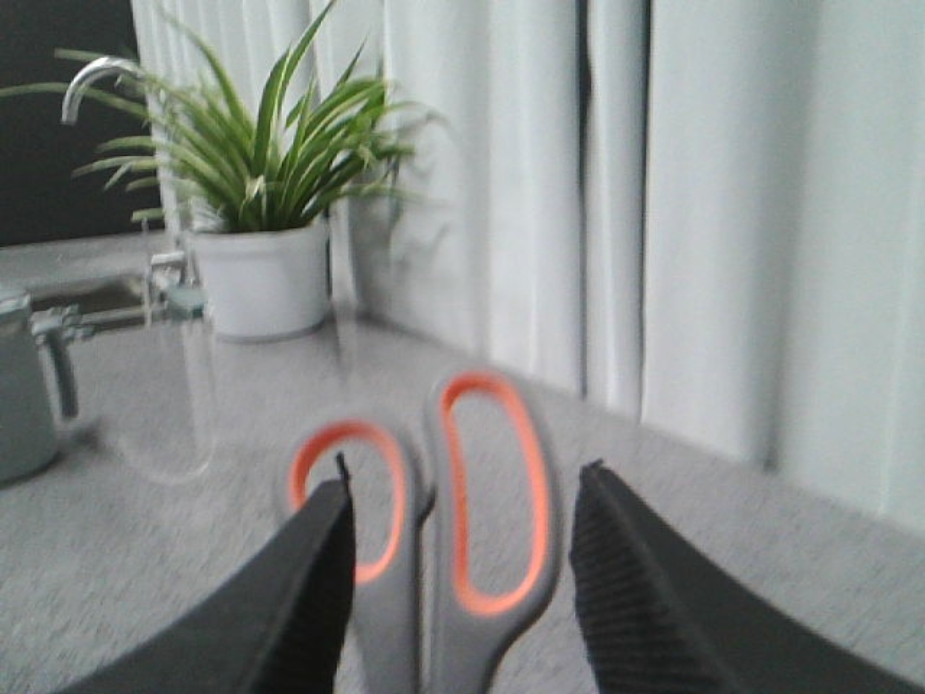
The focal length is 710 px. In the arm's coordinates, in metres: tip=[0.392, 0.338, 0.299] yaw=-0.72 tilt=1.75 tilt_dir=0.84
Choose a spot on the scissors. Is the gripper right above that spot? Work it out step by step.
Scissors: at (477, 625)
Spot straight below the gripper: below the picture
Error right in the picture ≈ 0.000 m
Error up in the picture ≈ 0.014 m
Picture right, in the arm's axes = (cos(yaw), sin(yaw)) = (cos(-0.72), sin(-0.72)) = (0.752, -0.659)
Picture up, in the arm's axes = (-sin(yaw), cos(yaw)) = (0.659, 0.752)
Move = error right × picture right + error up × picture up = 0.000 × (0.752, -0.659) + 0.014 × (0.659, 0.752) = (0.009, 0.011) m
Target = tip + move = (0.392, 0.338) + (0.009, 0.011) = (0.401, 0.349) m
Length of the move = √(0.009² + 0.011²) = 0.014 m
Lined up (within 0.02 m)? 0.014 < 0.02, so yes
